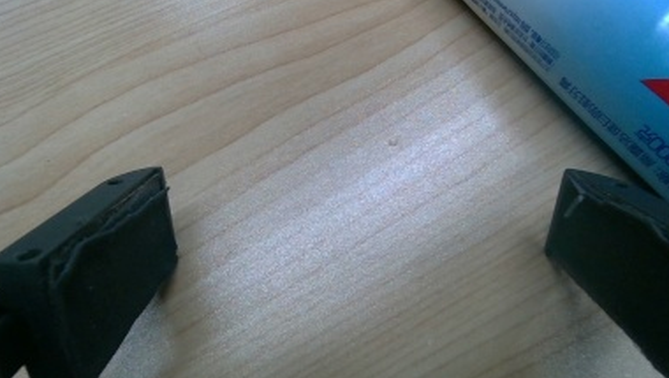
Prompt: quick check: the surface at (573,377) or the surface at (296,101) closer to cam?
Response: surface at (573,377)

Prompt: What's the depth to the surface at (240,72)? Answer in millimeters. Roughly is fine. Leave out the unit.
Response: 119

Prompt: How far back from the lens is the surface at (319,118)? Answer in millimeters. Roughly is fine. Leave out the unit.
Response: 114

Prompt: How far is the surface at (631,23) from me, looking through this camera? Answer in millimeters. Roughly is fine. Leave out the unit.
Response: 91

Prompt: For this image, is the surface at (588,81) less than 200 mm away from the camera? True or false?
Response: true

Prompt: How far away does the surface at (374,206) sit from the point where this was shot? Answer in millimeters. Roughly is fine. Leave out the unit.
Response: 104

